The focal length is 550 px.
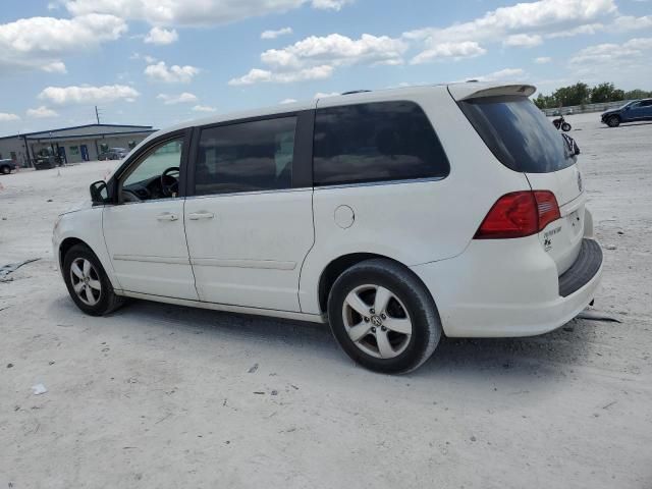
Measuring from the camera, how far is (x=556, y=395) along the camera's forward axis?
3.21m

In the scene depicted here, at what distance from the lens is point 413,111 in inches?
134

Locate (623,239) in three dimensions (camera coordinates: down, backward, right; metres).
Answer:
(-0.05, -6.34, 3.45)

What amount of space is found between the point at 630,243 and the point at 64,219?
6.08 metres

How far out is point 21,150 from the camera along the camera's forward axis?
7038 centimetres

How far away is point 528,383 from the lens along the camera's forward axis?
337 centimetres

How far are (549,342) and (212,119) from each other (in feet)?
10.1

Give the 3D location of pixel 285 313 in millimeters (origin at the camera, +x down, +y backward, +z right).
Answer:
(505, -4020, -296)

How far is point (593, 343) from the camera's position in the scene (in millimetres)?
3807

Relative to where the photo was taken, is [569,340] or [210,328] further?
[210,328]

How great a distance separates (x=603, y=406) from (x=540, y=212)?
1.13 m

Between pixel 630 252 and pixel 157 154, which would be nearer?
pixel 157 154

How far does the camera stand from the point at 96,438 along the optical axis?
3.17 m

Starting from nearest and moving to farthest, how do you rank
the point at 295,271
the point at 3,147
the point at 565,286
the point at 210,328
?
the point at 565,286 → the point at 295,271 → the point at 210,328 → the point at 3,147

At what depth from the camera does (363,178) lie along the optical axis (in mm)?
3523

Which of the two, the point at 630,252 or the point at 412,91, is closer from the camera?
the point at 412,91

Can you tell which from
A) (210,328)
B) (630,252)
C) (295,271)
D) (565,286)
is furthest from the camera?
(630,252)

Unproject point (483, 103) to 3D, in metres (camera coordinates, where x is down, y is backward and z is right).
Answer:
(-0.87, -3.36, 0.97)

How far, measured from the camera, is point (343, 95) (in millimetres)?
3766

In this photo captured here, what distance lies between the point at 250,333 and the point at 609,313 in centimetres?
289

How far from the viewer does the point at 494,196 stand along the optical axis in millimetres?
3061

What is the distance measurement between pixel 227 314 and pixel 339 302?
1.84 m

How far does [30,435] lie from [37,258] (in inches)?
233
